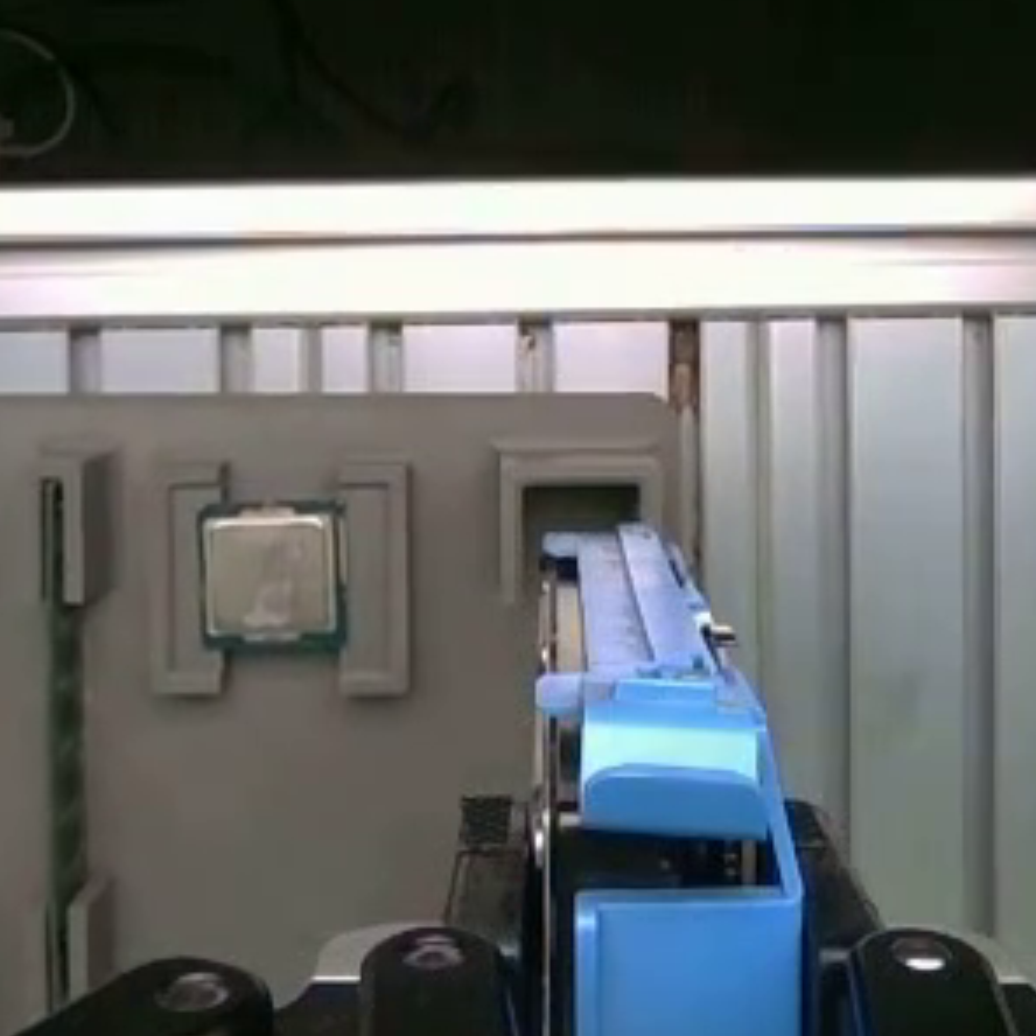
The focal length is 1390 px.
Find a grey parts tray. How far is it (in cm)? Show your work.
Pixel: (208, 649)
Endpoints: (273, 397), (273, 981)
Size in the image = 981 - 397 = 584 px
Physical size ≈ 15.4 cm
Distance = focal length * physical size / size in the image = 1390 * 15.4 / 584 = 36.7 cm
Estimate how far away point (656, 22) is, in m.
1.22
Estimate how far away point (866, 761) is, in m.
0.38
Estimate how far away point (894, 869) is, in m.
0.38
